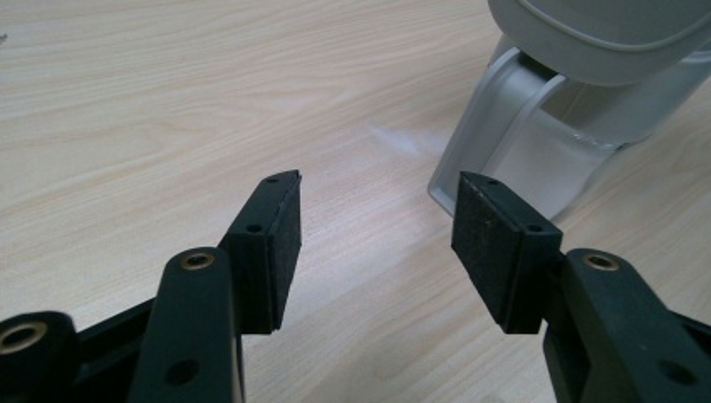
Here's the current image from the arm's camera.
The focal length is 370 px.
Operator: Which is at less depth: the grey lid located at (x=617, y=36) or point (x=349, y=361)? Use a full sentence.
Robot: Between point (x=349, y=361) and the grey lid located at (x=617, y=36), the nearer to the camera turns out to be the grey lid located at (x=617, y=36).
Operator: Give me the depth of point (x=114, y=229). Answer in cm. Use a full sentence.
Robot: Point (x=114, y=229) has a depth from the camera of 16.9 cm.
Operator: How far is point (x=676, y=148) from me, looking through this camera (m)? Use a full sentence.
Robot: The estimated depth of point (x=676, y=148) from the camera is 0.269 m.
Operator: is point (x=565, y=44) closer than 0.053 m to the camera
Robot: No.
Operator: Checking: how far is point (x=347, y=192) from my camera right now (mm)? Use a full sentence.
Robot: Point (x=347, y=192) has a depth from the camera of 201 mm.
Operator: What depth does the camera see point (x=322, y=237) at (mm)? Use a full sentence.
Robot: The camera sees point (x=322, y=237) at a depth of 181 mm.
